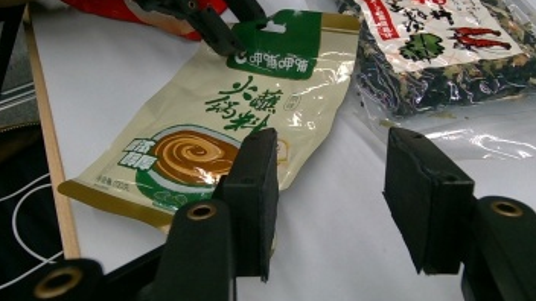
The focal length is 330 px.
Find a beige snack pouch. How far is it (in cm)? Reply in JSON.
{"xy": [276, 88], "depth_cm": 22.8}
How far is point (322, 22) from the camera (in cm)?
23.5
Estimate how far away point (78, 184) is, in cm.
18.6
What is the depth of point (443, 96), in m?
0.214
